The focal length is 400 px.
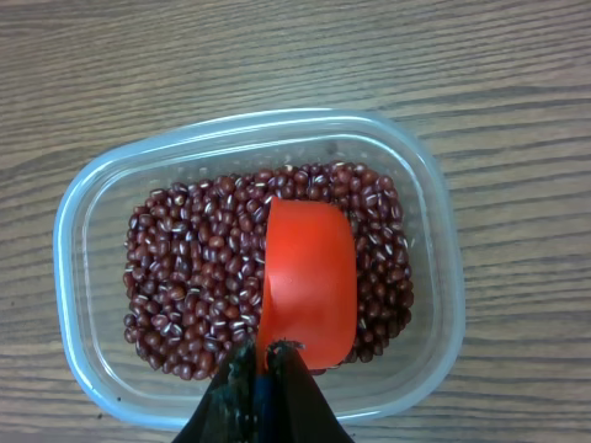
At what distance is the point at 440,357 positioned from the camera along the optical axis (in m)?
0.14

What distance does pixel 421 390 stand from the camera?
0.472 ft

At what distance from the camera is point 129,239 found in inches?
7.68

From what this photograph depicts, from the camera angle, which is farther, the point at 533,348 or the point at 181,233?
the point at 533,348

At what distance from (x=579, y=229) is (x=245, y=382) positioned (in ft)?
0.67

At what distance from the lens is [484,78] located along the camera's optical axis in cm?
21.5

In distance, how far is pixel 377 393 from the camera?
0.15 meters

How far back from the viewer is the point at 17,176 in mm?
246

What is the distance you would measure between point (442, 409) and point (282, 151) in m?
0.16

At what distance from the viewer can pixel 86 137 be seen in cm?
24.2

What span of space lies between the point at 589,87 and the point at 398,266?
14.0cm

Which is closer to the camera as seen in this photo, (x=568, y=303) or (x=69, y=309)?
(x=69, y=309)

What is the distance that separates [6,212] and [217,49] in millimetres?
170

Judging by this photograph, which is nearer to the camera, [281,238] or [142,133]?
[281,238]

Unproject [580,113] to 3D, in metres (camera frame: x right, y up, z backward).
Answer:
(0.145, 0.055, -0.209)

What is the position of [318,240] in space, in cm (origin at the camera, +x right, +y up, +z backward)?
(0.7, -0.6, -13.1)

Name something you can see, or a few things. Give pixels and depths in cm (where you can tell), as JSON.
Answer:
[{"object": "clear plastic tub", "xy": [69, 246]}, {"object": "red scoop", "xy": [308, 283], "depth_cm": 12.4}]

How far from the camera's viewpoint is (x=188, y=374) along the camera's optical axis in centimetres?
17.4
